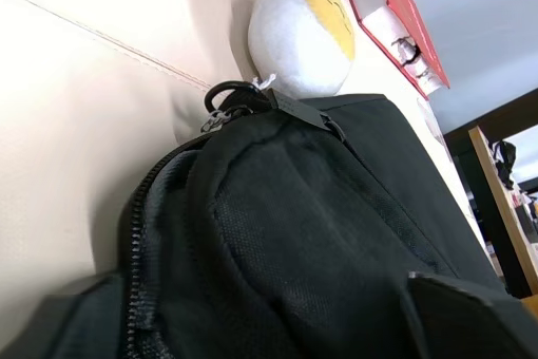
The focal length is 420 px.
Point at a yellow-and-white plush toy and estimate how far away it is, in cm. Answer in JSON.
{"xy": [300, 35], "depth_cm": 21.3}
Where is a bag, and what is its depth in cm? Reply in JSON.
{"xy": [326, 339], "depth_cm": 9.5}
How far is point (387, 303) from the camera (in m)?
0.105
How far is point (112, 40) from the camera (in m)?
0.148
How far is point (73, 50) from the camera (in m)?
0.131
